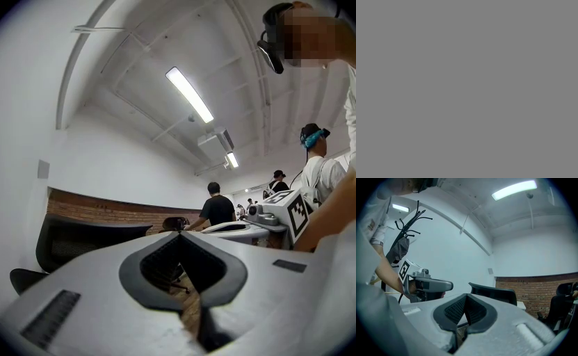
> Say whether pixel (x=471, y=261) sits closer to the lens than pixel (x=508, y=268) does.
yes
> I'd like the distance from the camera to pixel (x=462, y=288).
3 feet
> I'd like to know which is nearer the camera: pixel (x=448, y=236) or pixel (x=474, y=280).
pixel (x=448, y=236)
